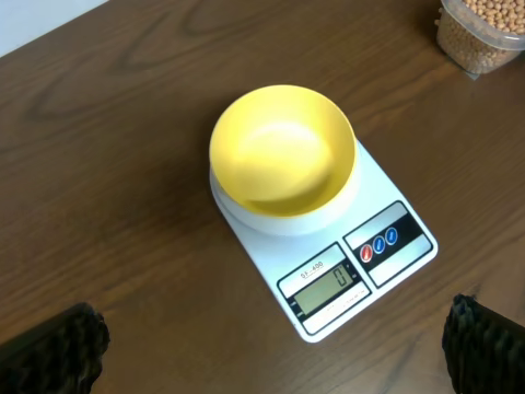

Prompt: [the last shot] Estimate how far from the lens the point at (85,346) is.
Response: I'd say 0.09 m.

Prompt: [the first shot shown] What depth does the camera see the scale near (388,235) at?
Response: I'd say 0.32 m.

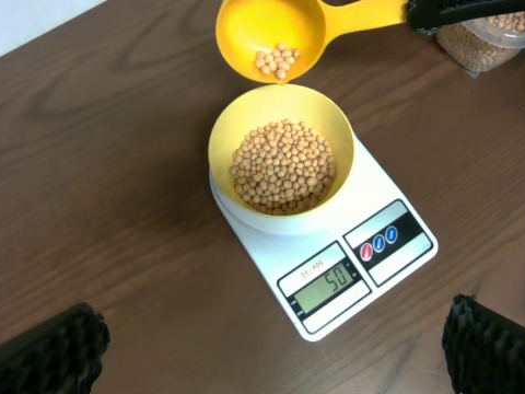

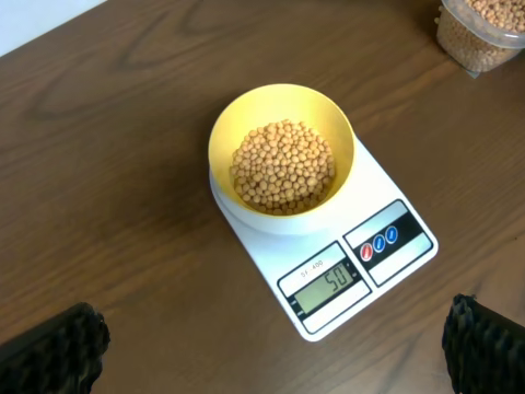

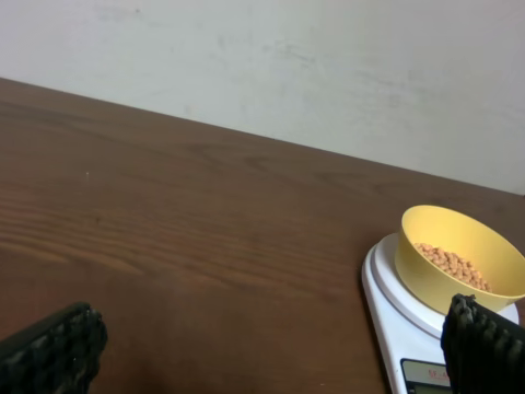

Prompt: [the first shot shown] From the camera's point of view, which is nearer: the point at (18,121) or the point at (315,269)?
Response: I'd say the point at (315,269).

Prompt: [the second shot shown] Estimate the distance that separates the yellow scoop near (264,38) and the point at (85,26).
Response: That's roughly 0.35 m.

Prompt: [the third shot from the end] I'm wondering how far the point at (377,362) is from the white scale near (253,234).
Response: Roughly 0.16 m.

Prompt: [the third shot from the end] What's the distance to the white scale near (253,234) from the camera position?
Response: That's 0.33 m.

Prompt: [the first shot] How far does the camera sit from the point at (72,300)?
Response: Roughly 0.34 m.

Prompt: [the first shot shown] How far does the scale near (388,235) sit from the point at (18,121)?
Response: Looks like 0.42 m.

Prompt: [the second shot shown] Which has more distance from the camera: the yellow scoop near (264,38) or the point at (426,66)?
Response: The more distant is the point at (426,66).

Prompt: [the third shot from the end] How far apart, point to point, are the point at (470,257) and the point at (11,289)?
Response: Straight line: 0.44 m.

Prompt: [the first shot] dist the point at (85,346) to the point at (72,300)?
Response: Roughly 0.29 m.

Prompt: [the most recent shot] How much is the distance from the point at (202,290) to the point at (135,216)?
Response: It comes to 0.11 m.

